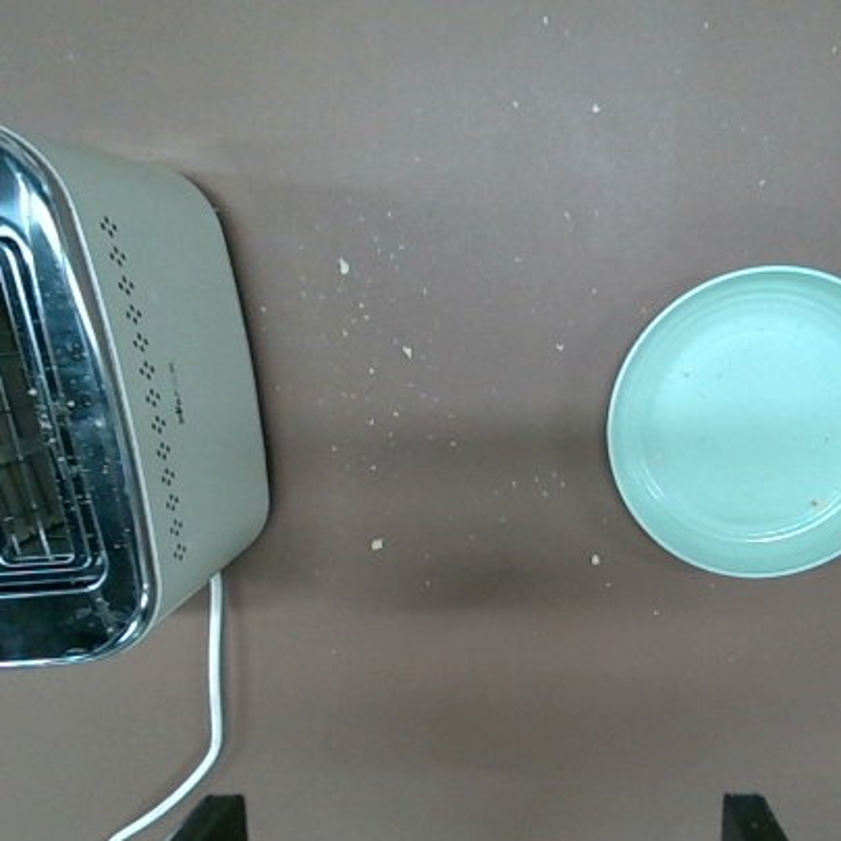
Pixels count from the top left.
With x increasing rightward, is the step dx from the image centre to the toaster positive? no
For a narrow frame that holds only half the photo, left or right, which half should go in so the blue plate @ (765, 435) is excluded? left
